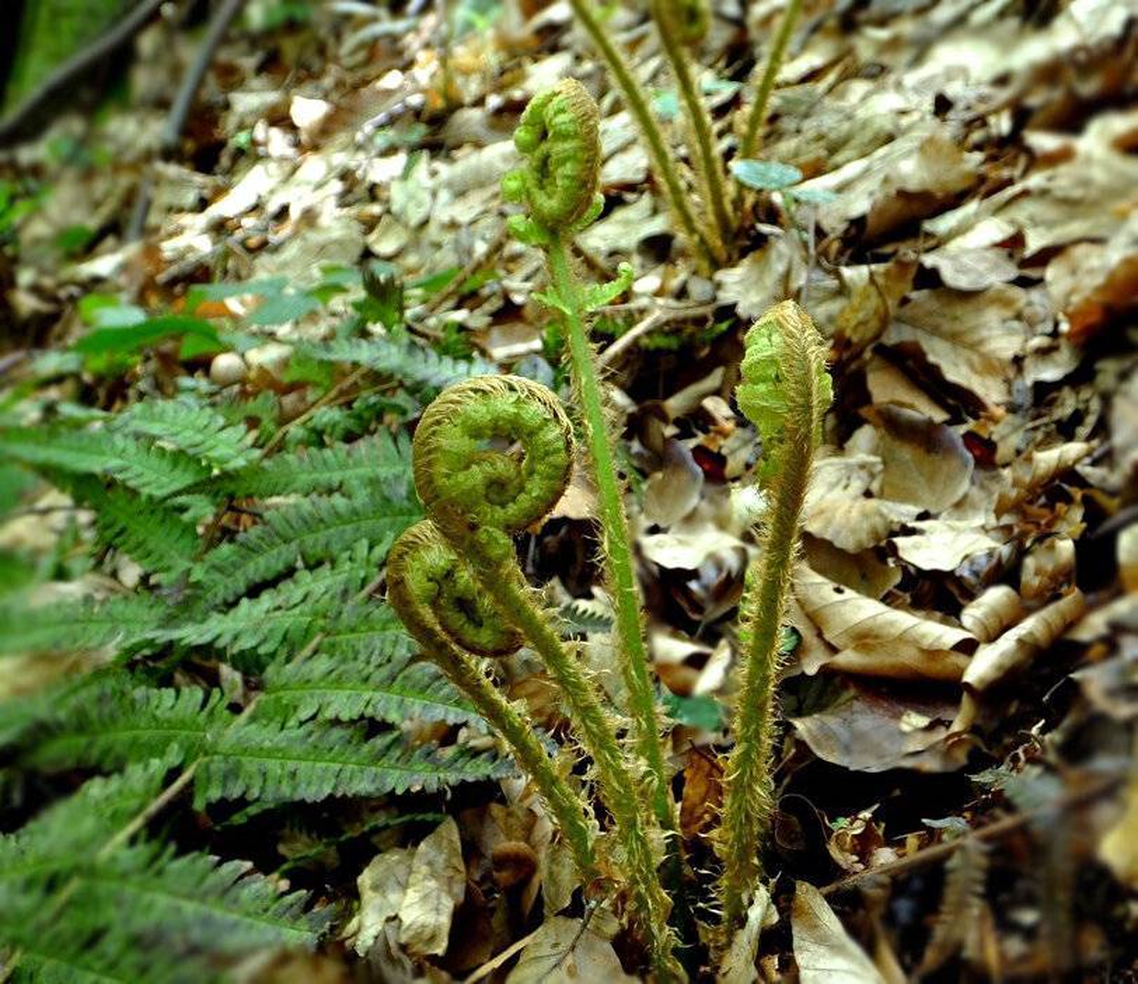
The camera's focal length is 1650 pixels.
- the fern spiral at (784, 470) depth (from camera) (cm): 53.4
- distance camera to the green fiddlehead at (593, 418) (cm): 58.1
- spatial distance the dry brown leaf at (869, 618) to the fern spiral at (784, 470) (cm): 18.3
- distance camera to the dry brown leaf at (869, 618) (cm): 69.7
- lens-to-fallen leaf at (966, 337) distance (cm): 81.3
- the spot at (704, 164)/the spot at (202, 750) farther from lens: spot at (704, 164)
